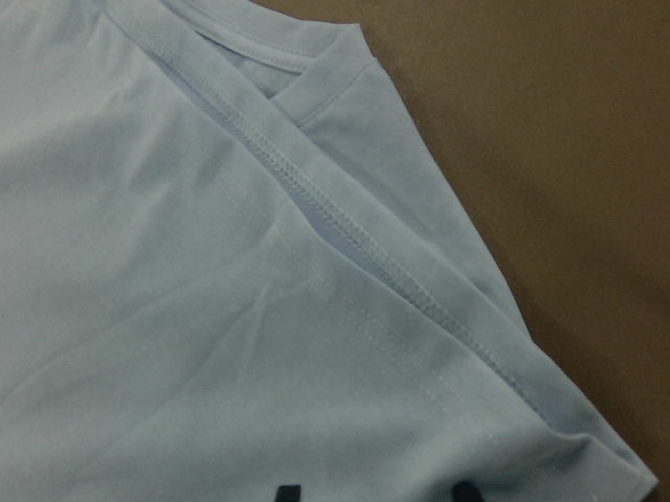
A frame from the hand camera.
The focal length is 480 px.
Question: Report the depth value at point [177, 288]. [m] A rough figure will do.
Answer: approximately 0.20 m

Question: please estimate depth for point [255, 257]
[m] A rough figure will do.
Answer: approximately 0.19 m

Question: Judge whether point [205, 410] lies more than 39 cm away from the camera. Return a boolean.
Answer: false

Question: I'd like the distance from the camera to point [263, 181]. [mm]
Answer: approximately 196 mm

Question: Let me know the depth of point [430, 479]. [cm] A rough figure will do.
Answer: approximately 16 cm

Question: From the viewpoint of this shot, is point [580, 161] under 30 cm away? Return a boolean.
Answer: true

